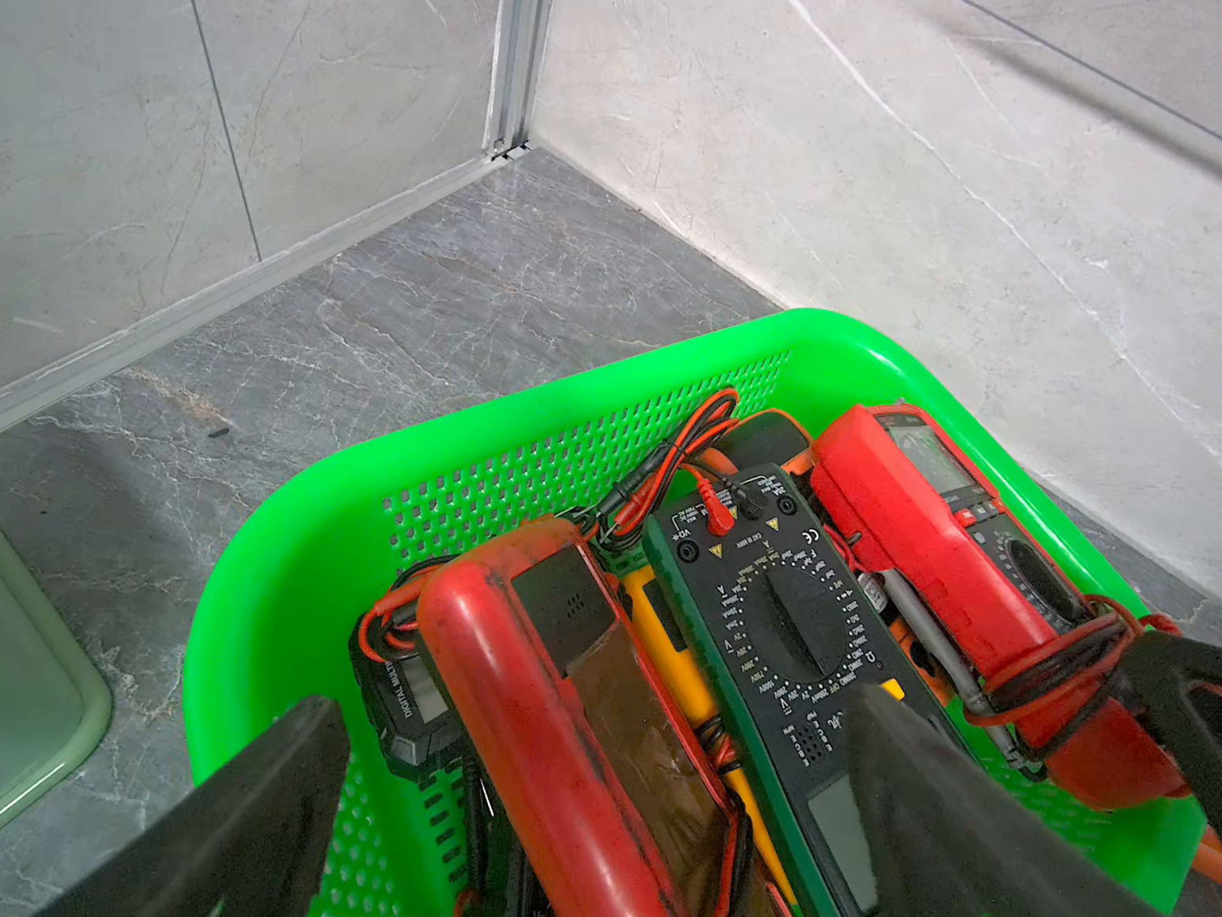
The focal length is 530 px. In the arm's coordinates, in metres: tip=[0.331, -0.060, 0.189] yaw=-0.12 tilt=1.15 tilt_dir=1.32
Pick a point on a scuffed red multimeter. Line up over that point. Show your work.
Scuffed red multimeter: at (533, 714)
Going straight down, the gripper lands at: (520, 779)
Gap right in the image ≈ 0.001 m
Gap up in the image ≈ 0.015 m
Image right, in the arm's axes = (cos(yaw), sin(yaw)) = (cos(-0.12), sin(-0.12)) = (0.993, -0.120)
Image up, in the arm's axes = (-sin(yaw), cos(yaw)) = (0.120, 0.993)
Move = gap right · image right + gap up · image up = 0.001 · (0.993, -0.120) + 0.015 · (0.120, 0.993) = (0.003, 0.015) m
New position = tip + move = (0.331, -0.060) + (0.003, 0.015) = (0.334, -0.045) m
Length of the move = √(0.003² + 0.015²) = 0.015 m
Lined up before the move (within 0.02 m)? 0.015 < 0.02, so yes
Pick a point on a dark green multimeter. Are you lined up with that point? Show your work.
Dark green multimeter: at (766, 595)
Going straight down, the gripper lands at: (520, 779)
Gap right in the image ≈ 0.104 m
Gap up in the image ≈ 0.069 m
Image right, in the arm's axes = (cos(yaw), sin(yaw)) = (cos(-0.12), sin(-0.12)) = (0.993, -0.120)
Image up, in the arm's axes = (-sin(yaw), cos(yaw)) = (0.120, 0.993)
Move = gap right · image right + gap up · image up = 0.104 · (0.993, -0.120) + 0.069 · (0.120, 0.993) = (0.112, 0.056) m
New position = tip + move = (0.331, -0.060) + (0.112, 0.056) = (0.443, -0.004) m
Length of the move = √(0.112² + 0.056²) = 0.125 m
Lined up (within 0.02 m)? 0.125 ≥ 0.02, so no
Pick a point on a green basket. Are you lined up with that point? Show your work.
Green basket: at (296, 564)
Going straight down, the gripper lands at: (520, 779)
Gap right in the image ≈ -0.080 m
Gap up in the image ≈ 0.058 m
Image right, in the arm's axes = (cos(yaw), sin(yaw)) = (cos(-0.12), sin(-0.12)) = (0.993, -0.120)
Image up, in the arm's axes = (-sin(yaw), cos(yaw)) = (0.120, 0.993)
Move = gap right · image right + gap up · image up = -0.080 · (0.993, -0.120) + 0.058 · (0.120, 0.993) = (-0.072, 0.067) m
New position = tip + move = (0.331, -0.060) + (-0.072, 0.067) = (0.259, 0.007) m
Length of the move = √((-0.072)² + 0.067²) = 0.098 m
Lined up (within 0.02 m)? 0.098 ≥ 0.02, so no
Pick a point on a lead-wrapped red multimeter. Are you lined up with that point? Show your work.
Lead-wrapped red multimeter: at (920, 531)
Going straight down, the gripper lands at: (520, 779)
Gap right in the image ≈ 0.178 m
Gap up in the image ≈ 0.097 m
Image right, in the arm's axes = (cos(yaw), sin(yaw)) = (cos(-0.12), sin(-0.12)) = (0.993, -0.120)
Image up, in the arm's axes = (-sin(yaw), cos(yaw)) = (0.120, 0.993)
Move = gap right · image right + gap up · image up = 0.178 · (0.993, -0.120) + 0.097 · (0.120, 0.993) = (0.188, 0.075) m
New position = tip + move = (0.331, -0.060) + (0.188, 0.075) = (0.519, 0.015) m
Length of the move = √(0.188² + 0.075²) = 0.202 m
Lined up (within 0.02 m)? 0.202 ≥ 0.02, so no
